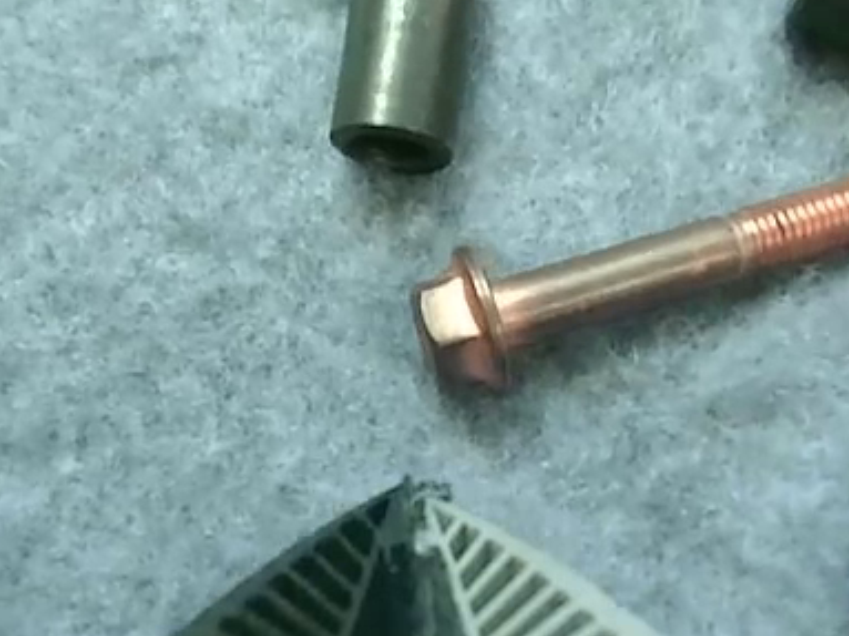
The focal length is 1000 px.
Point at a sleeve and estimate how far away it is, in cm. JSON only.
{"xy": [411, 32], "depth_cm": 13.7}
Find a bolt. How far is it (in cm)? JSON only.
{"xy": [652, 278], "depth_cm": 13.8}
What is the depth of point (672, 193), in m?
0.149
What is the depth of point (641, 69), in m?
0.151
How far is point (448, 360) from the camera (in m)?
0.132
